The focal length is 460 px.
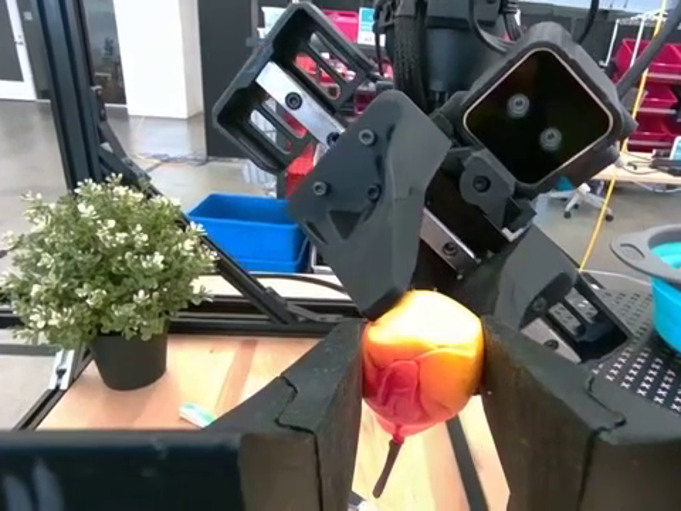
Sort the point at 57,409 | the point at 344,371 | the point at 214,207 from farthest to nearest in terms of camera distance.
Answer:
the point at 214,207
the point at 57,409
the point at 344,371

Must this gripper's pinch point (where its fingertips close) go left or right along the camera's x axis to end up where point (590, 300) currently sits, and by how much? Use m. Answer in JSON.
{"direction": "right", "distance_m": 0.087}

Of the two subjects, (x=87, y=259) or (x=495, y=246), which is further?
(x=87, y=259)

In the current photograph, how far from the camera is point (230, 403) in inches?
19.30

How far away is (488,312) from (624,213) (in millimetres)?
4344

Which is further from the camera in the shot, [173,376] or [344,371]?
[173,376]

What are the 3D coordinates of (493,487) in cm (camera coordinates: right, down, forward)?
(13.7, 20.8, 39.9)

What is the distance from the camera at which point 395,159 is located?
13.9cm

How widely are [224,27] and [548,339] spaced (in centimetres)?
417.0

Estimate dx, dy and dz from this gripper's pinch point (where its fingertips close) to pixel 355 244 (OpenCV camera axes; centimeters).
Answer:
(-1.4, -2.2, 2.4)

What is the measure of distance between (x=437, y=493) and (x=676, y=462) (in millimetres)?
404

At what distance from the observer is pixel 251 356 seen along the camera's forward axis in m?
0.565

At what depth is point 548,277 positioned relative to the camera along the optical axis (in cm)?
15.7

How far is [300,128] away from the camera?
0.186 m

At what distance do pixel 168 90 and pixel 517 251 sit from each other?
5.273 metres

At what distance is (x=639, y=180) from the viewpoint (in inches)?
79.89

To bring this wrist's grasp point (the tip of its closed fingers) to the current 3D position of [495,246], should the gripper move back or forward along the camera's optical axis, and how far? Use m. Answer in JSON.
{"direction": "forward", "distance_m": 0.075}

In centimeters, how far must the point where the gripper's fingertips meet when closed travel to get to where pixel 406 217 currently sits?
3.3

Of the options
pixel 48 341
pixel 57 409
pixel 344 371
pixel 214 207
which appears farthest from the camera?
pixel 214 207

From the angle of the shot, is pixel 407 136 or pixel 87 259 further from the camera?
pixel 87 259

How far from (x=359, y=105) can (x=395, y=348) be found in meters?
0.113

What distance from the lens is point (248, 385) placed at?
516mm

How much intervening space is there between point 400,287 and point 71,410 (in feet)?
1.606

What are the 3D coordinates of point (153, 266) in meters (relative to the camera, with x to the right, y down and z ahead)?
(-0.164, 0.010, 0.416)

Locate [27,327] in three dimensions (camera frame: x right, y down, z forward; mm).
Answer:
(-266, 61, 406)

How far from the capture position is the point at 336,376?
74 mm

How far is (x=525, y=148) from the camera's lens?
7.07 inches
